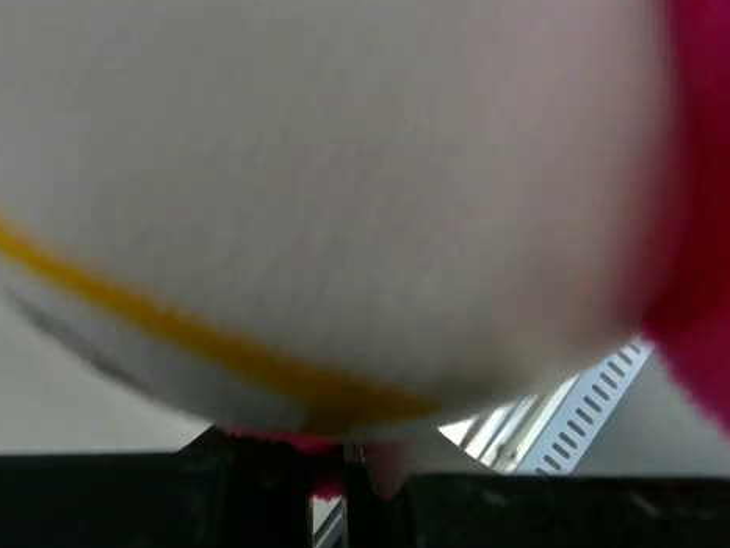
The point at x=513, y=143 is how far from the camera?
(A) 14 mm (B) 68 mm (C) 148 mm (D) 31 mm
(B) 68 mm

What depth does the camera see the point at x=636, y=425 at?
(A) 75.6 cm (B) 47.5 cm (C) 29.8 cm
(B) 47.5 cm

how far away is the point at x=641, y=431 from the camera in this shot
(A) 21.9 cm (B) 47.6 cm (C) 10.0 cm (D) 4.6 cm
(B) 47.6 cm

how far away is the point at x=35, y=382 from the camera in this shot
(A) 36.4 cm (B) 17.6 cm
(A) 36.4 cm

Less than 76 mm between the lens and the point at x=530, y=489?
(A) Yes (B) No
(A) Yes

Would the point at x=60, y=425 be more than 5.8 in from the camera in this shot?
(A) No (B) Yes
(B) Yes

